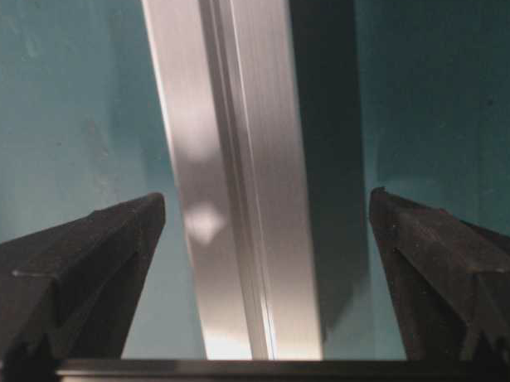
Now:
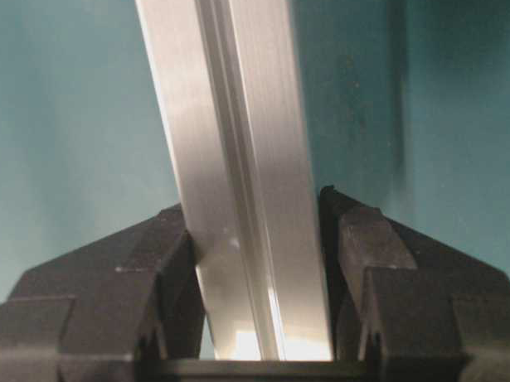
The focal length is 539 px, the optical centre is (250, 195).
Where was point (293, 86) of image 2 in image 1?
moved
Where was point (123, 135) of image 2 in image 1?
out of view
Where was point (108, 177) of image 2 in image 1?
out of view
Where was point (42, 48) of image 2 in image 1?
out of view
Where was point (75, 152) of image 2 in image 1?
out of view
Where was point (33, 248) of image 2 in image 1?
out of view
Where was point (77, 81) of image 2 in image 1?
out of view
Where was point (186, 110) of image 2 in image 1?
moved
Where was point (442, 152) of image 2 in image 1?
hidden
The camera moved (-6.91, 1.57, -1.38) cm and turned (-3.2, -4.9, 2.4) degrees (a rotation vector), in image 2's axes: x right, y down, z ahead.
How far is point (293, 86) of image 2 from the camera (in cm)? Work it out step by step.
Match in image 1: it moved, so can't triangulate
Depth ≈ 11.1 cm
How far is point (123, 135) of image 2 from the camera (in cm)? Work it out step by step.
Match in image 1: out of view, so can't triangulate
Depth ≈ 20.4 cm
